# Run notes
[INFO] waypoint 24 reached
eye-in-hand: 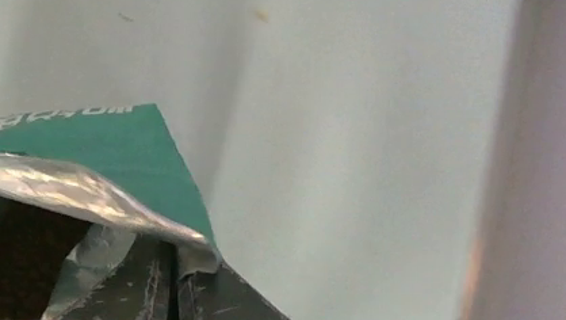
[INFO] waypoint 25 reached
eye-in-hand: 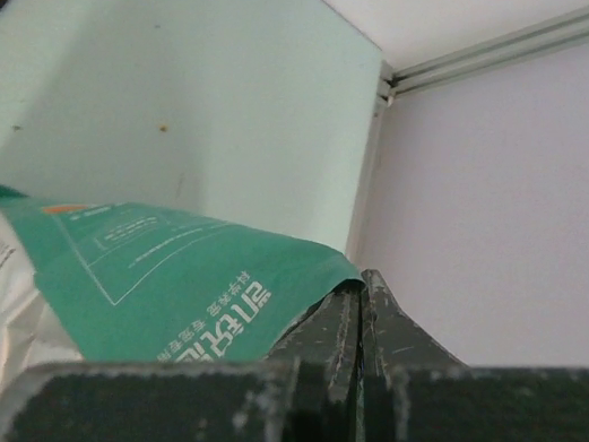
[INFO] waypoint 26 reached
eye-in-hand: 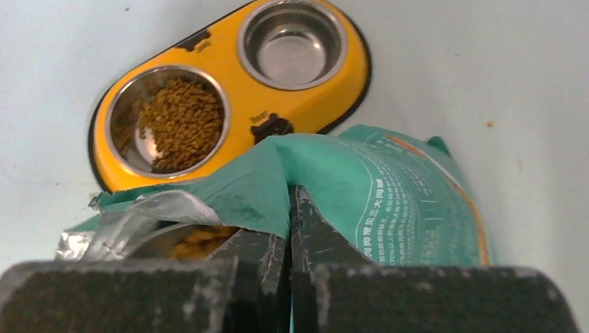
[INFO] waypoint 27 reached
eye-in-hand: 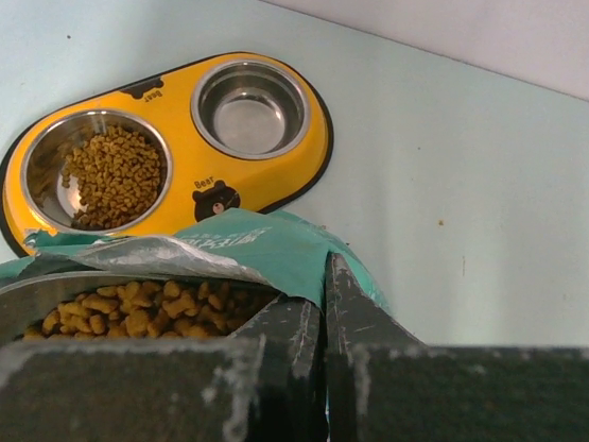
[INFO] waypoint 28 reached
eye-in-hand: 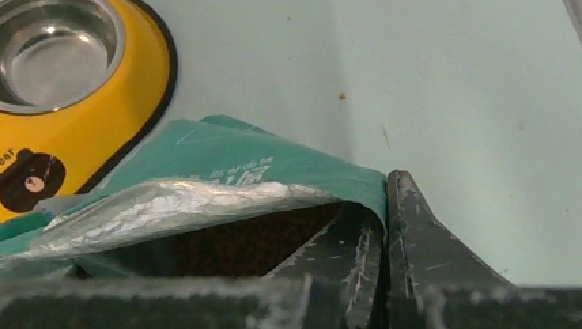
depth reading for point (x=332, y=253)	93 millimetres
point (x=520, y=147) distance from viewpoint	554 millimetres
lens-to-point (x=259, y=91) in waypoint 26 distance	457 millimetres
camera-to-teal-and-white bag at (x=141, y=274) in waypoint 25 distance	193 millimetres
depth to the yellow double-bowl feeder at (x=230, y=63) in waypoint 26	467 millimetres
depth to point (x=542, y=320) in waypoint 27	537 millimetres
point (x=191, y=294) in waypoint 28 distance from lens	37 millimetres
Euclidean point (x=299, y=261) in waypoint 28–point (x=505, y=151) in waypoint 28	508 millimetres
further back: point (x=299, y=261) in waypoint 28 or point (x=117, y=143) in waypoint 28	Point (x=117, y=143) in waypoint 28
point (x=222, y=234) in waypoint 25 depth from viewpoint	197 millimetres
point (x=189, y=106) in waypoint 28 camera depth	569 millimetres
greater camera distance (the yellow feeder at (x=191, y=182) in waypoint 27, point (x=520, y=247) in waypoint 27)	Point (x=520, y=247) in waypoint 27
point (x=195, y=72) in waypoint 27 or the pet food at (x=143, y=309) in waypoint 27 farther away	Point (x=195, y=72) in waypoint 27
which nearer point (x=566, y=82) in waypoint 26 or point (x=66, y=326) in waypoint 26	Point (x=66, y=326) in waypoint 26
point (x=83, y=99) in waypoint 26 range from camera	499 millimetres
